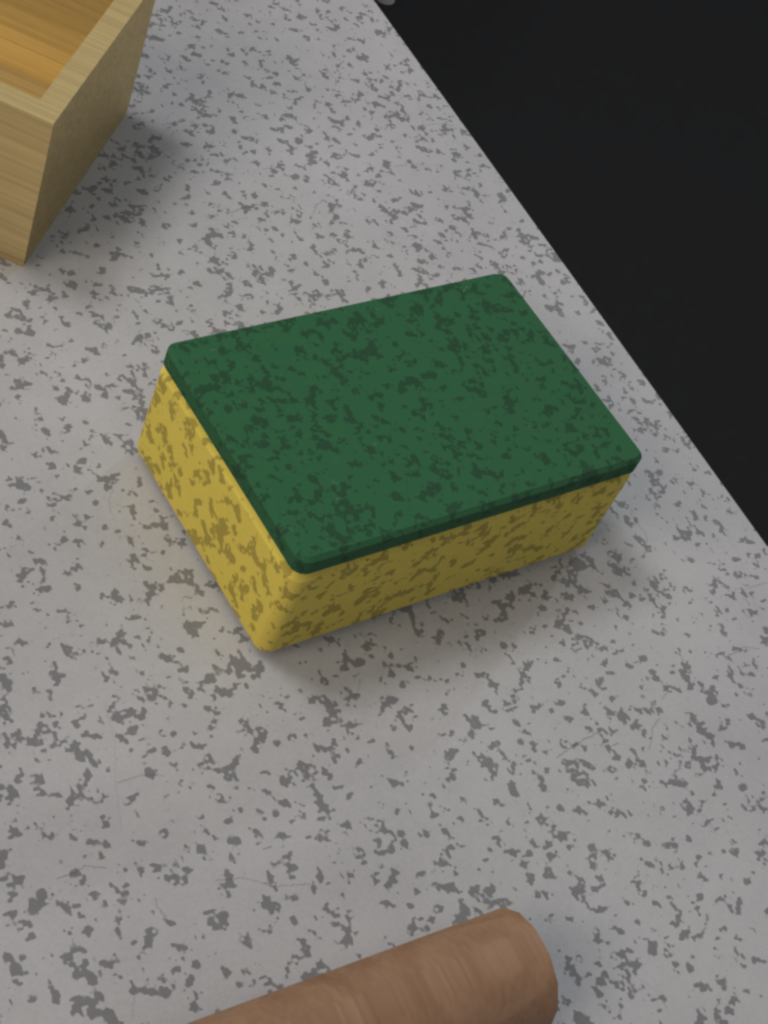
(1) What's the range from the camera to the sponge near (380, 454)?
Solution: About 15.2 inches.
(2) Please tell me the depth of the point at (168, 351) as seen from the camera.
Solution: About 15.2 inches.
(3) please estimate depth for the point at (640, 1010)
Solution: About 14.2 inches.
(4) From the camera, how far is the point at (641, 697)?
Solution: About 16.3 inches.
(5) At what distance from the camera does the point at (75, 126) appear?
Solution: About 16.9 inches.
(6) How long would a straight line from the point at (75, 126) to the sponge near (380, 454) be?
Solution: About 4.8 inches.
